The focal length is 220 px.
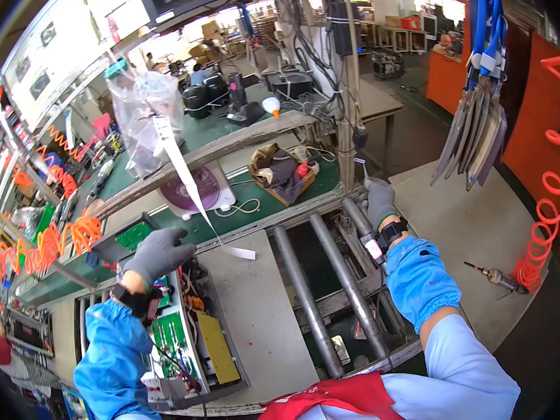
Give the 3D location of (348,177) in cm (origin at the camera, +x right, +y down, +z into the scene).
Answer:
(25.8, -12.0, 77.3)

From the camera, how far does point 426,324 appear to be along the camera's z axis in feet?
0.795

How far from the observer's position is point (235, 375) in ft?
1.591

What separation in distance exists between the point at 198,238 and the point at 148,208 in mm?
472

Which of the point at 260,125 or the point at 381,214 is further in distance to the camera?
the point at 260,125

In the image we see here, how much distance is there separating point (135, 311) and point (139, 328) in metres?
0.026

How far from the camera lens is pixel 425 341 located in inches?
9.05

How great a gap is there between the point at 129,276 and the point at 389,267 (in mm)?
431

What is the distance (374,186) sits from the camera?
0.439 meters

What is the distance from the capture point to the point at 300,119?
1.851ft

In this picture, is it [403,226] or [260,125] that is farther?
[260,125]

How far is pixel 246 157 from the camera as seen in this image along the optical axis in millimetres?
1142

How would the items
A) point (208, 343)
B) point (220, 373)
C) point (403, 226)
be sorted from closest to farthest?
point (403, 226) → point (220, 373) → point (208, 343)

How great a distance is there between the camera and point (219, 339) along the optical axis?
21.73 inches

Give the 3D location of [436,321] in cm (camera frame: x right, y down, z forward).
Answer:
(23.4, 16.9, 22.6)

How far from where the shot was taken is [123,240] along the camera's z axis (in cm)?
48.8

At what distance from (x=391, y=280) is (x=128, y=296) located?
0.410m

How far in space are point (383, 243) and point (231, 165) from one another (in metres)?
1.001

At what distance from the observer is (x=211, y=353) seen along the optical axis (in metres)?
0.455

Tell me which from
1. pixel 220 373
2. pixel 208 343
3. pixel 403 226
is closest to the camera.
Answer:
pixel 403 226

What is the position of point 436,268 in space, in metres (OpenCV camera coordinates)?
(0.258, 0.098, 0.276)

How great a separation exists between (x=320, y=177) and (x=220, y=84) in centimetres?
55.8

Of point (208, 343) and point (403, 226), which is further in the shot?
point (208, 343)
